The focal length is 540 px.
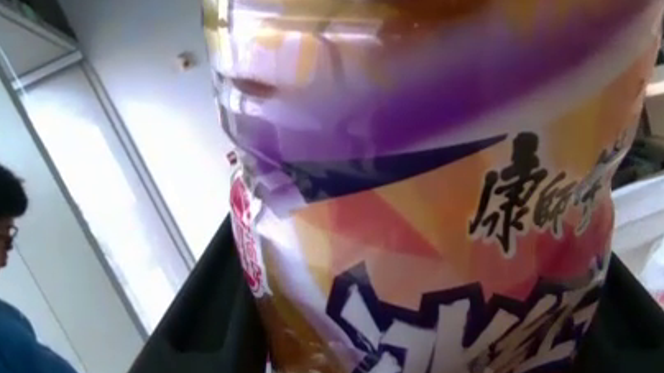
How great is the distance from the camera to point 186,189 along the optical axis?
3.418m

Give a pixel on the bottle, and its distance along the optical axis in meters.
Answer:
(461, 194), 0.062 meters

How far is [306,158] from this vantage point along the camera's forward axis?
6.4 centimetres

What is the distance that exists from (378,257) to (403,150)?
1.4 centimetres

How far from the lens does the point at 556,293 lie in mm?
72

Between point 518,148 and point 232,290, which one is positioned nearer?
point 518,148

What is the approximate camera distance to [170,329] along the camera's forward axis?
0.267ft

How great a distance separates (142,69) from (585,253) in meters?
3.558

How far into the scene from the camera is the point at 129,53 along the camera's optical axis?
3343 mm

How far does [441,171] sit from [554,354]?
3.9cm

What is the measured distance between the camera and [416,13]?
0.181 ft

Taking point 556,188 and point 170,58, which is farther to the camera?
point 170,58

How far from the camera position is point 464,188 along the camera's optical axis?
0.062 meters

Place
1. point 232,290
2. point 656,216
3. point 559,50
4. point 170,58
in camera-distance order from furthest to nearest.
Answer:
point 170,58 > point 656,216 > point 232,290 > point 559,50

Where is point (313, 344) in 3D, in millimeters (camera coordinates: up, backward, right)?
(-23, -77, -3)

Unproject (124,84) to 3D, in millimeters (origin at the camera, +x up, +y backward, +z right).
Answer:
(624, -3371, -1271)

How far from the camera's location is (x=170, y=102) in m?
3.374

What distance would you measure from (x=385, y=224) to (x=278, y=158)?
0.60 inches
